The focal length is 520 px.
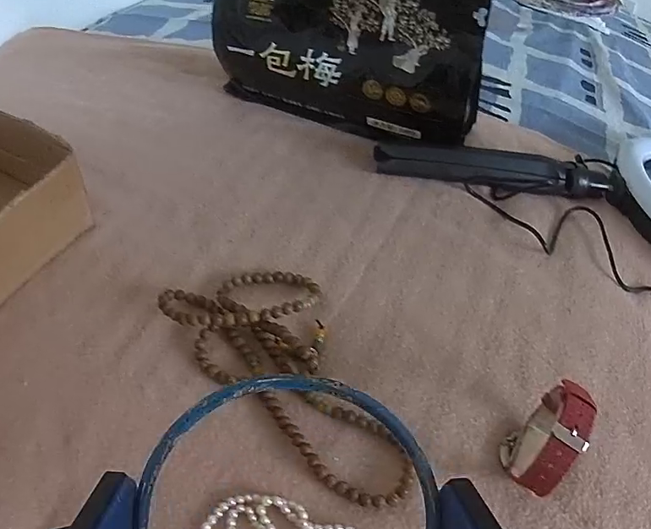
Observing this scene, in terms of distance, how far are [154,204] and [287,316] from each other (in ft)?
0.458

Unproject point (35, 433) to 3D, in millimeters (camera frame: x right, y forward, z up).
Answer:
(-154, 235, -86)

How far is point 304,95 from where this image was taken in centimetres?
44.2

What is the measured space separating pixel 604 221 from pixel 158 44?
50.3cm

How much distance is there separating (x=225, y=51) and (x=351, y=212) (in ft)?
0.675

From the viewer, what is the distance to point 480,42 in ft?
1.155

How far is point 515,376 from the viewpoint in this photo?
0.288m

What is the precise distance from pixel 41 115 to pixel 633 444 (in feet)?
1.851

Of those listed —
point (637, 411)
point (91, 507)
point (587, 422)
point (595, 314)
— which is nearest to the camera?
point (91, 507)

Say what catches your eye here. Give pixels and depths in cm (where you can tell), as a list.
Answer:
- blue bangle (288, 520)
- red-strapped watch (551, 436): 21.1 cm

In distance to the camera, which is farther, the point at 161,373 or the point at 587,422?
the point at 161,373

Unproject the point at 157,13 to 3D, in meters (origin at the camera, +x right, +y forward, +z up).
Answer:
(-0.239, 0.690, 0.385)

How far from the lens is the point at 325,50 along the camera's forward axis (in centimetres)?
40.7

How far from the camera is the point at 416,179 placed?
40.7 cm

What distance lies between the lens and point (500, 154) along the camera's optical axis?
15.85 inches

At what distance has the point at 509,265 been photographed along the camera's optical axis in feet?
1.156

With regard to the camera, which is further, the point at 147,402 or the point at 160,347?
the point at 160,347

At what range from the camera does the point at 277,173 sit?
0.397 m
